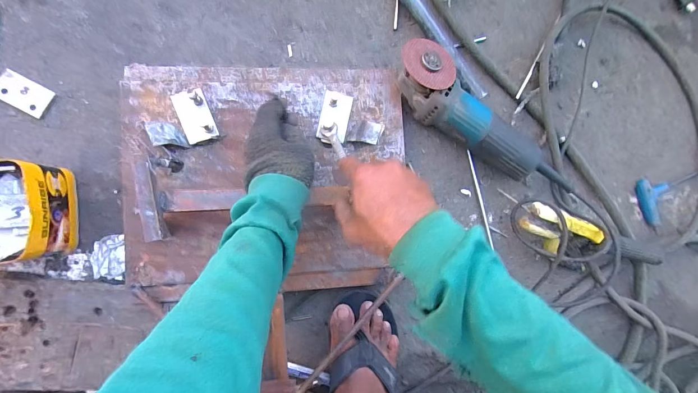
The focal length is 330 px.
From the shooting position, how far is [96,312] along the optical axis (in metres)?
0.43

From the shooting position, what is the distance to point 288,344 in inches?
19.06

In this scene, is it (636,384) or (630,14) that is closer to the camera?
(636,384)

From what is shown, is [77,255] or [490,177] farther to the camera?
[490,177]

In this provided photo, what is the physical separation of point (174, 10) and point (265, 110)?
238 mm

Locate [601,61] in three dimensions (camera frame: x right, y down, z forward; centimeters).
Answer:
(44.8, -24.0, 59.2)

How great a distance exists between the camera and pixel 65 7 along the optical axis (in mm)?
458

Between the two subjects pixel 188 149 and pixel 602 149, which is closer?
pixel 188 149

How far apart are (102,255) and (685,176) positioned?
0.94 meters

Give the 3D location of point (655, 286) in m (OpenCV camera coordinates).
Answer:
(0.544, 0.159, 0.591)

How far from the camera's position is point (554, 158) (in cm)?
53.7

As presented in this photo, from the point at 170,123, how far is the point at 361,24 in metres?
0.32

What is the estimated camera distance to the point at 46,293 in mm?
416

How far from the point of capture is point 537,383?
0.24m

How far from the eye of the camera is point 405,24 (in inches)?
20.99

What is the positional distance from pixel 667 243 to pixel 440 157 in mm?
401

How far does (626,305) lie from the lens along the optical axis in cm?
54.4

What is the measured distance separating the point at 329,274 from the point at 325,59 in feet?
1.05

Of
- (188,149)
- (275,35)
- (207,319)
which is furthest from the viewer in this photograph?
(275,35)

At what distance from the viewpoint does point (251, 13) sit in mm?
494

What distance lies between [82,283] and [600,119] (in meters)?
0.83

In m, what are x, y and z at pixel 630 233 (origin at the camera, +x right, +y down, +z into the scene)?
(0.464, 0.061, 0.549)

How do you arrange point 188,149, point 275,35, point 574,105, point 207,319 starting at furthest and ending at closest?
point 574,105
point 275,35
point 188,149
point 207,319
